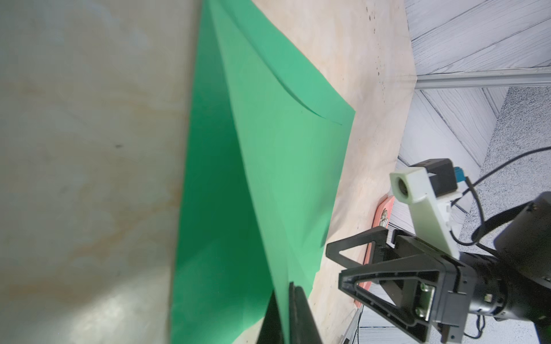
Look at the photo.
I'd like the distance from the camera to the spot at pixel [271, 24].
9.7 centimetres or so.
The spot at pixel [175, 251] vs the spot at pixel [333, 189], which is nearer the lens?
The spot at pixel [175, 251], it seems.
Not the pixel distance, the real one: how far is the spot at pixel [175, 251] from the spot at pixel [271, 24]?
It comes to 11.2 centimetres.
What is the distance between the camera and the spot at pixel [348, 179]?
The depth is 26.5 centimetres.
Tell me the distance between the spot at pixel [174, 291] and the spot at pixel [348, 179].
Close to 23.1 centimetres.
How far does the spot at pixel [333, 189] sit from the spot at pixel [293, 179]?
Estimated: 9.6 centimetres.
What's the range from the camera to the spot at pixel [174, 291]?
About 9.0 centimetres from the camera.
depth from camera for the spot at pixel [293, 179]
Looks like 14.3 centimetres.
